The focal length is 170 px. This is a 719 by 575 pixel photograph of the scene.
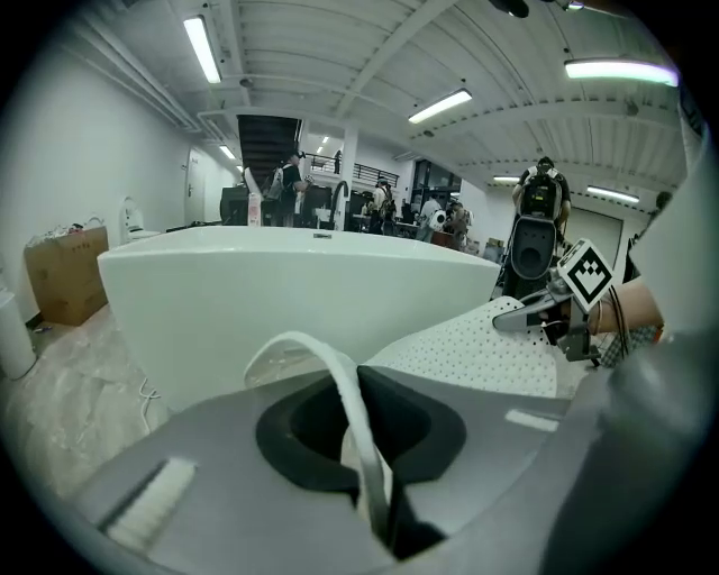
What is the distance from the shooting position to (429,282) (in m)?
0.516

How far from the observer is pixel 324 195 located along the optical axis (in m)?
3.341

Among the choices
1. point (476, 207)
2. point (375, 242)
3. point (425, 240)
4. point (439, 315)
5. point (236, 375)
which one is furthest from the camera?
point (476, 207)

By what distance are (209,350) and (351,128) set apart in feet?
13.957

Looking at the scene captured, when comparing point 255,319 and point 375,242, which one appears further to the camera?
point 375,242

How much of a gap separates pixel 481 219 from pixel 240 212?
759.5 centimetres

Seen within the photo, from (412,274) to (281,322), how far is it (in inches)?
15.06

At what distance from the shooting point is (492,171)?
363.3 centimetres

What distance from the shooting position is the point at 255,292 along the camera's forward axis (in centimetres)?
34.6

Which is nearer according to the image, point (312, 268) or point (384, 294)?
point (312, 268)

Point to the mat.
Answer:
[473,353]

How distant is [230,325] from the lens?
35.2 cm

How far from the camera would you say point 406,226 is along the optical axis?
13.490 ft

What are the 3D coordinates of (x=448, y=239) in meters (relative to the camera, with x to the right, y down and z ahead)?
(2.849, -1.392, 4.730)

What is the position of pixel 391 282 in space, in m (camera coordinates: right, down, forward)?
(0.098, -0.007, 0.462)

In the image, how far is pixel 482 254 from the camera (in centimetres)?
559.4

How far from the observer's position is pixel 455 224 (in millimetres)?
4408

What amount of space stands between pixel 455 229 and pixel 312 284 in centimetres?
537.6
